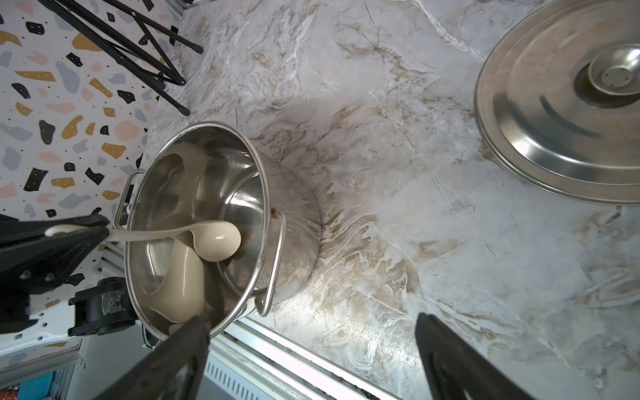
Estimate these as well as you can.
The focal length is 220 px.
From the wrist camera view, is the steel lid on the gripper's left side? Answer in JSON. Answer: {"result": false}
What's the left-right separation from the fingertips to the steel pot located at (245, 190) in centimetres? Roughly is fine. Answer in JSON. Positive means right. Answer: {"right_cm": -15}
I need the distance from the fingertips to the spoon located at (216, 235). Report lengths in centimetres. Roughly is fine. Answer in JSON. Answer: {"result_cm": 34}
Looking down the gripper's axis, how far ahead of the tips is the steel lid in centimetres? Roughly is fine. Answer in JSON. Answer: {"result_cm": 23}
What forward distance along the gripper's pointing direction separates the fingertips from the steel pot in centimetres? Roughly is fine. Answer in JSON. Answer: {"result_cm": 35}
